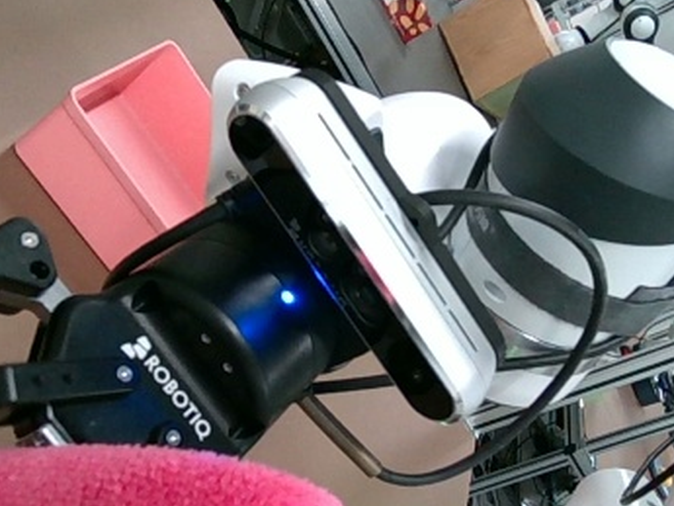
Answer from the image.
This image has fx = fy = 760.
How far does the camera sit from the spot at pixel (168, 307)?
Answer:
26 centimetres
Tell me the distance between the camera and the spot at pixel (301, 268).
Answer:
28 centimetres
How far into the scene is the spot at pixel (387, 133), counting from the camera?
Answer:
30 centimetres
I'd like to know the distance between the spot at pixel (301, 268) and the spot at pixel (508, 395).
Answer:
13 centimetres
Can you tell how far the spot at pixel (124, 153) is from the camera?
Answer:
93 centimetres
